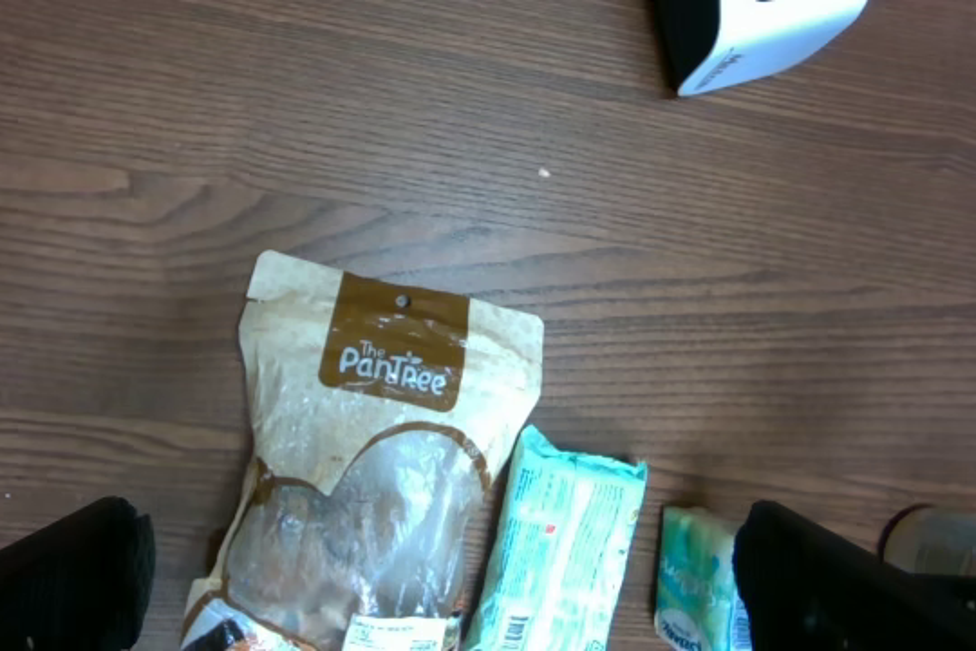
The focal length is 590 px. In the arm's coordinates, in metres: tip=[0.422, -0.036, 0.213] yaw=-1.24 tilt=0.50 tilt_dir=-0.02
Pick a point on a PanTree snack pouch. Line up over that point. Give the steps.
PanTree snack pouch: pixel (396, 369)
Spot straight below the gripper: (350, 401)
Offset right in the picture ≈ 0.023 m
Offset up in the picture ≈ 0.014 m
Picture right, in the arm's axes = (cos(yaw), sin(yaw)) = (cos(-1.24), sin(-1.24)) = (0.325, -0.946)
Picture up, in the arm's axes = (-sin(yaw), cos(yaw)) = (0.946, 0.325)
Move = offset right * picture right + offset up * picture up = 0.023 * (0.325, -0.946) + 0.014 * (0.946, 0.325) = (0.021, -0.017) m
Target = tip + move = (0.422, -0.036) + (0.021, -0.017) = (0.443, -0.053) m
Distance to move = sqrt(0.021^2 + (-0.017)^2) = 0.027 m
Lined up to begin with (within 0.02 m)? 0.027 >= 0.02, so no
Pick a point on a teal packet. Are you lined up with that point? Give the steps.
Teal packet: pixel (573, 500)
Spot straight below the gripper: (350, 401)
Offset right in the picture ≈ 0.116 m
Offset up in the picture ≈ -0.054 m
Picture right, in the arm's axes = (cos(yaw), sin(yaw)) = (cos(-1.24), sin(-1.24)) = (0.325, -0.946)
Picture up, in the arm's axes = (-sin(yaw), cos(yaw)) = (0.946, 0.325)
Move = offset right * picture right + offset up * picture up = 0.116 * (0.325, -0.946) + (-0.054) * (0.946, 0.325) = (-0.013, -0.127) m
Target = tip + move = (0.422, -0.036) + (-0.013, -0.127) = (0.409, -0.163) m
Distance to move = sqrt((-0.013)^2 + (-0.127)^2) = 0.128 m
Lined up (within 0.02 m)? 0.128 >= 0.02, so no
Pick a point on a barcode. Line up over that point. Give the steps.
Barcode: pixel (517, 622)
Spot straight below the gripper: (350, 401)
Offset right in the picture ≈ 0.087 m
Offset up in the picture ≈ -0.118 m
Picture right, in the arm's axes = (cos(yaw), sin(yaw)) = (cos(-1.24), sin(-1.24)) = (0.325, -0.946)
Picture up, in the arm's axes = (-sin(yaw), cos(yaw)) = (0.946, 0.325)
Move = offset right * picture right + offset up * picture up = 0.087 * (0.325, -0.946) + (-0.118) * (0.946, 0.325) = (-0.083, -0.121) m
Target = tip + move = (0.422, -0.036) + (-0.083, -0.121) = (0.339, -0.157) m
Distance to move = sqrt((-0.083)^2 + (-0.121)^2) = 0.147 m
Lined up to begin with (within 0.02 m)? 0.147 >= 0.02, so no
